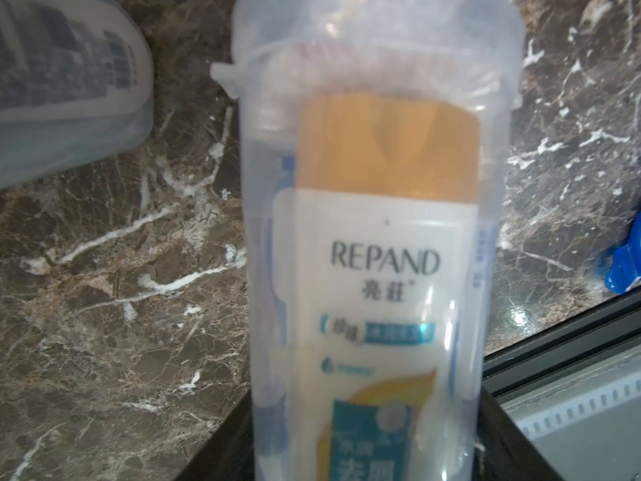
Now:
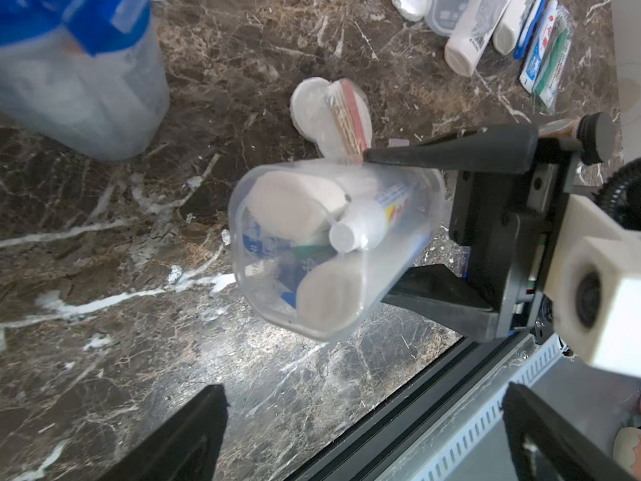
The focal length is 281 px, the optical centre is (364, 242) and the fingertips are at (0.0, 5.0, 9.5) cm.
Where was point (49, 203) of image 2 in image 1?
[107, 202]
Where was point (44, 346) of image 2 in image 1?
[159, 313]
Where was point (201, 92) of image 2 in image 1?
[182, 18]
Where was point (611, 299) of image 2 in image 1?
out of view
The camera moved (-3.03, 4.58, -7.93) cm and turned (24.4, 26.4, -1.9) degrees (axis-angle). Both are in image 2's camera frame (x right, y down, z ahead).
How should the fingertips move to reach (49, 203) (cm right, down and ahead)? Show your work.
Match in image 1: (107, 202)
Lens distortion: small
Corrected for the turn = (107, 202) rotated by (-24.4, -26.4, 1.9) degrees = (-379, 328)
Disparity in x = -379 - 49 = -428 px
Pixels from centre = -379 - 364 = -743 px
Depth = (focal length × move right - pixels from centre × move ahead) / disparity = (281 × (-3.03) - (-743) × (-7.93)) / (-428) = (-851.43 - 5891.99) / (-428) = -6743.42 / (-428) = 15.8 cm
Right of the camera = (x - centre x) × depth / focal length = (49 - 364) × 15.8 / 281 = -17.7 cm
Down from the camera = (y - centre y) × depth / focal length = (203 - 242) × 15.8 / 281 = -2.2 cm
Offset = (right, down, depth) - fingertips = (-17.7, -2.2, 15.8) - (0.0, 5.0, 9.5) = (-17.7, -7.2, 6.3) cm
Would the fingertips close on that exact spot? no
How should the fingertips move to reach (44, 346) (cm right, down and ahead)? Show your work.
Match in image 1: (159, 313)
Lens distortion: small
Corrected for the turn = (159, 313) rotated by (-24.4, -26.4, 1.9) degrees = (-397, 616)
Disparity in x = -397 - 44 = -441 px
Pixels from centre = -397 - 364 = -761 px
Depth = (focal length × move right - pixels from centre × move ahead) / disparity = (281 × (-3.03) - (-761) × (-7.93)) / (-441) = (-851.43 - 6034.73) / (-441) = -6886.16 / (-441) = 15.6 cm
Right of the camera ≈ -17.9 cm
Down from the camera ≈ 5.4 cm
Offset = (right, down, depth) - fingertips = (-17.9, 5.4, 15.6) - (0.0, 5.0, 9.5) = (-17.9, 0.4, 6.1) cm
Would the fingertips close on that exact spot? no
